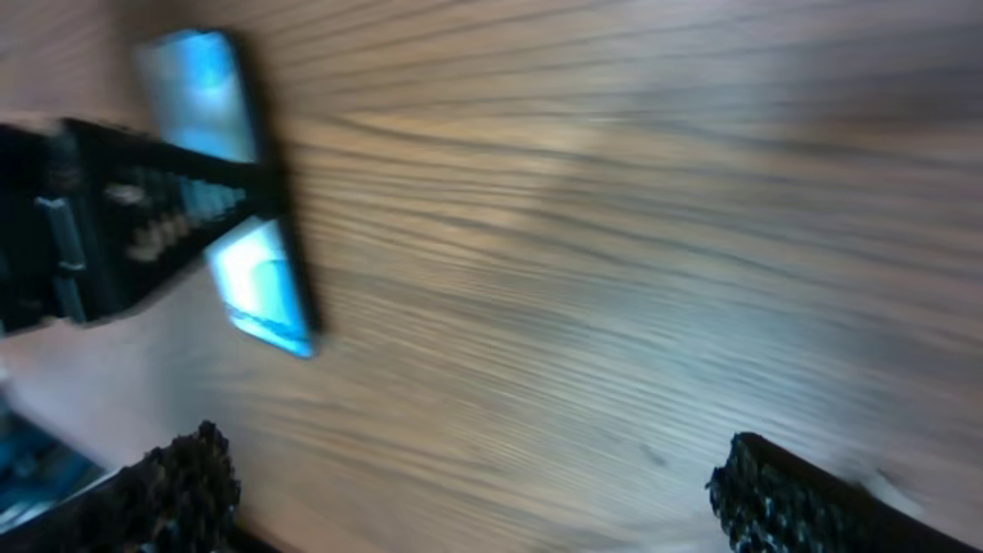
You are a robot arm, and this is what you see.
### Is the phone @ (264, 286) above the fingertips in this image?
yes

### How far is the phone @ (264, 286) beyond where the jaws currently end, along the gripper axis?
15.3 centimeters

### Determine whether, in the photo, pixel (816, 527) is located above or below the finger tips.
below

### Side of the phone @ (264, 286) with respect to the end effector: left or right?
left

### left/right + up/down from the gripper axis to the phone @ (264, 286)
11.3 centimeters to the left, then 3.9 centimeters down

